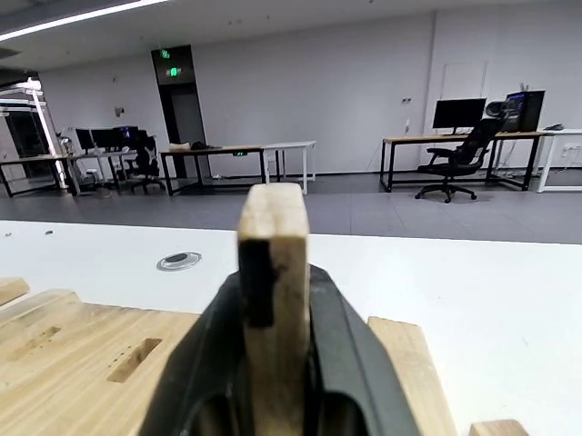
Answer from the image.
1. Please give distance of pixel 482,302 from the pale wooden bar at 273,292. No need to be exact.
250 mm.
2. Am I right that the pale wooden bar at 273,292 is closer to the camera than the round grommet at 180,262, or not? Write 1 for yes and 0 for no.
1
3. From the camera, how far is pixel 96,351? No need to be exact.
170 mm.
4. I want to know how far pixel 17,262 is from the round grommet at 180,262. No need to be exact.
254 mm.
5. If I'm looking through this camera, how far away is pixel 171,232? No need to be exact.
441 mm.
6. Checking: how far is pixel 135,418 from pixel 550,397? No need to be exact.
226 mm.
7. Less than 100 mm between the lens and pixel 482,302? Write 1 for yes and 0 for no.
0
